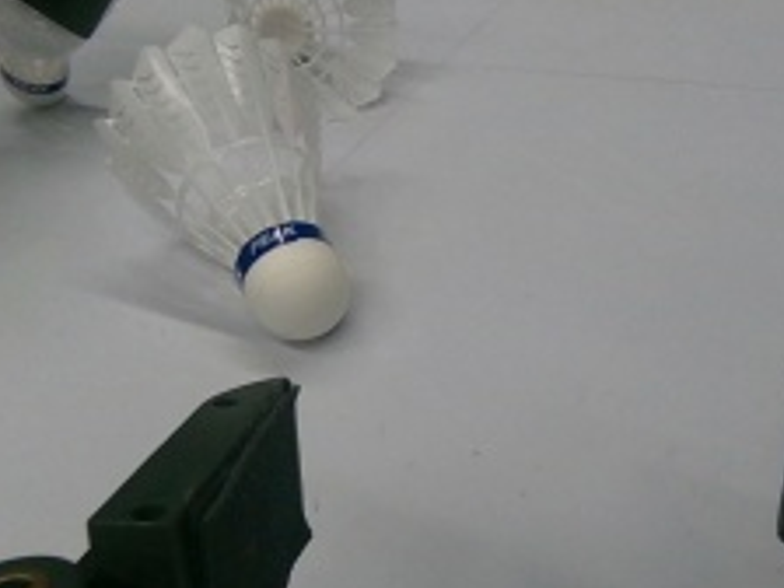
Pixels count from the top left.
Check whether the width of the white feathered shuttlecock located at (208, 131) is under 1 inch. Return JSON.
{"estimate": false}
Please tell me the depth of the white feathered shuttlecock located at (208, 131) as seen from the camera. Measure in inches. Return JSON.
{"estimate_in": 7.5}
